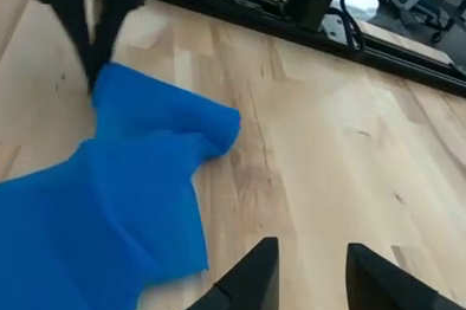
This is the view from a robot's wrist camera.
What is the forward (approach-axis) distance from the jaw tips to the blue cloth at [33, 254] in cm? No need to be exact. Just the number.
8
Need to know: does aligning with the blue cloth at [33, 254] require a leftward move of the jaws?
yes
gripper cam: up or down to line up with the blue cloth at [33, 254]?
down
